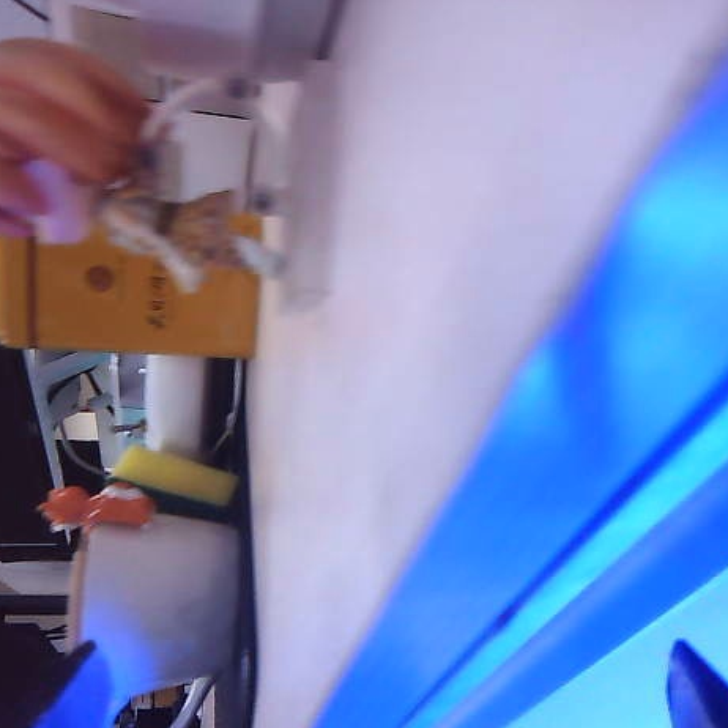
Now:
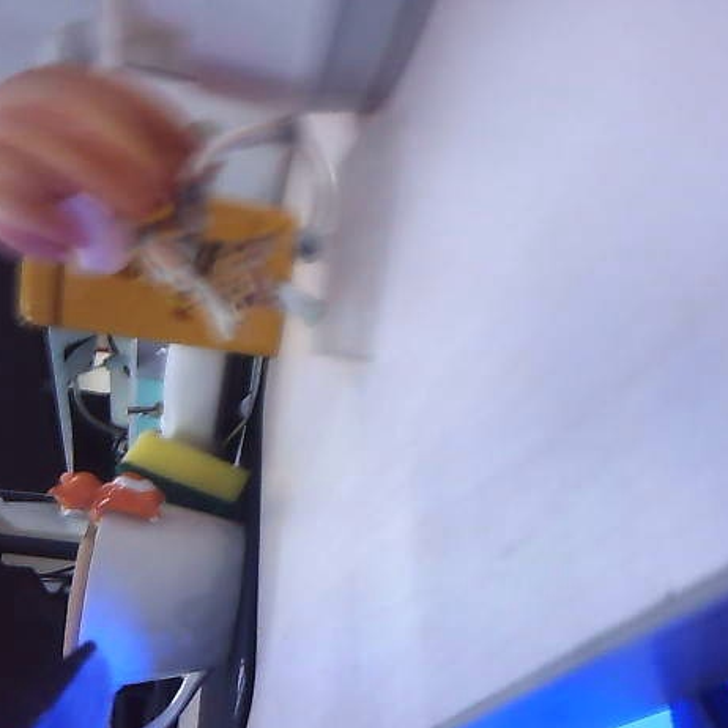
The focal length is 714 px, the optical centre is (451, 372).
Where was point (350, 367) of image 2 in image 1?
[315, 316]
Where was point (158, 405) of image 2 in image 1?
[142, 422]
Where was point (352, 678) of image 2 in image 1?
[337, 585]
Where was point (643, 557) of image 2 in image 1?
[537, 283]
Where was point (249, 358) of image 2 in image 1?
[230, 365]
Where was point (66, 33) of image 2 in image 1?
hidden
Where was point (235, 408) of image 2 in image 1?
[220, 420]
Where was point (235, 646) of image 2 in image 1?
[238, 646]
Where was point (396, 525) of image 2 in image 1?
[361, 420]
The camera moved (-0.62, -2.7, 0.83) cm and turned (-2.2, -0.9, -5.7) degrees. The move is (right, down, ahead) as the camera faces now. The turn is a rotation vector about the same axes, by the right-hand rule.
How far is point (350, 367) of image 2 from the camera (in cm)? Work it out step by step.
Match in image 1: (315, 316)
Lens distortion: small
With the camera's turn undone = (315, 316) rotated by (2.2, 0.9, 5.7) degrees = (334, 276)
Parallax in y = 276 - 367 = -91 px
Pixels from centre = 276 - 372 = -96 px
Depth = (focal length * move down - pixels from centre * move ahead) / parallax = (714 * (-2.7) - (-96) * 0.83) / (-91) = (-1927.8 - (-79.68)) / (-91) = -1848.12 / (-91) = 20.3 cm
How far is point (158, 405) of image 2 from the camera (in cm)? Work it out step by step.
Match in image 1: (142, 422)
Lens distortion: small
With the camera's turn undone = (142, 422) rotated by (2.2, 0.9, 5.7) degrees = (154, 364)
Parallax in y = 364 - 405 = -41 px
Pixels from centre = 364 - 372 = -8 px
Depth = (focal length * move down - pixels from centre * move ahead) / parallax = (714 * (-2.7) - (-8) * 0.83) / (-41) = (-1927.8 - (-6.64)) / (-41) = -1921.16 / (-41) = 46.9 cm
